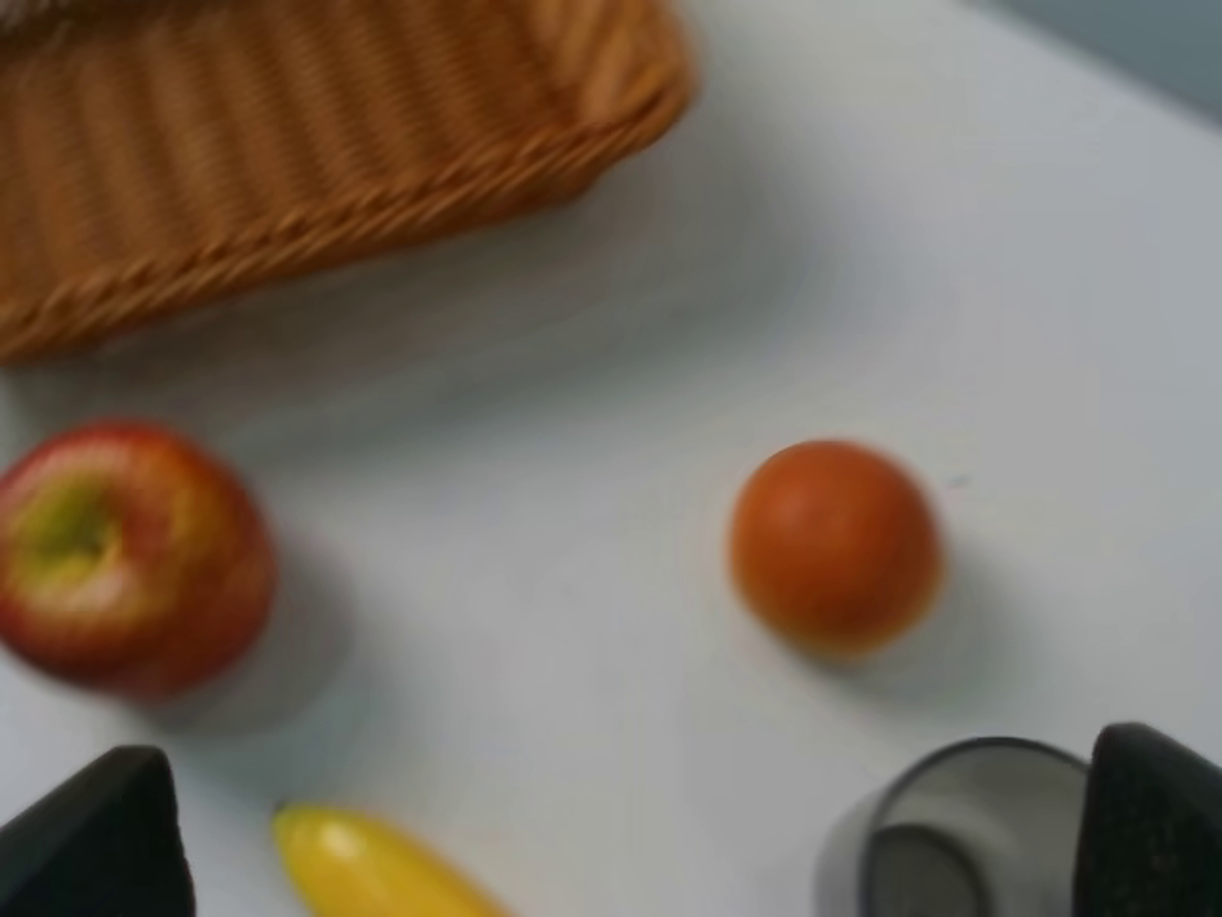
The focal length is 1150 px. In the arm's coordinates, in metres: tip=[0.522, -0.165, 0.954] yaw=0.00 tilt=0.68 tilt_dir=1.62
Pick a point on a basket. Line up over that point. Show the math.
Basket: at (201, 151)
Going straight down, the gripper lands at: (653, 795)
Gap right in the image ≈ -0.162 m
Gap up in the image ≈ 0.227 m
Image right, in the arm's axes = (cos(yaw), sin(yaw)) = (cos(0.00), sin(0.00)) = (1.000, 0.000)
Image up, in the arm's axes = (-sin(yaw), cos(yaw)) = (0.000, 1.000)
Move = gap right × image right + gap up × image up = -0.162 × (1.000, 0.000) + 0.227 × (0.000, 1.000) = (-0.162, 0.227) m
Target = tip + move = (0.522, -0.165) + (-0.162, 0.227) = (0.360, 0.062) m
Distance to move = √((-0.162)² + 0.227²) = 0.279 m
Lined up before the move (within 0.02 m)? 0.279 ≥ 0.02, so no
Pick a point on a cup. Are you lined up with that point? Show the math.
Cup: at (969, 835)
Going straight down, the gripper lands at: (653, 795)
Gap right in the image ≈ 0.092 m
Gap up in the image ≈ -0.011 m
Image right, in the arm's axes = (cos(yaw), sin(yaw)) = (cos(0.00), sin(0.00)) = (1.000, 0.000)
Image up, in the arm's axes = (-sin(yaw), cos(yaw)) = (0.000, 1.000)
Move = gap right × image right + gap up × image up = 0.092 × (1.000, 0.000) + (-0.011) × (0.000, 1.000) = (0.092, -0.011) m
Target = tip + move = (0.522, -0.165) + (0.092, -0.011) = (0.614, -0.176) m
Distance to move = √(0.092² + (-0.011)²) = 0.093 m
Lined up (within 0.02 m)? 0.093 ≥ 0.02, so no
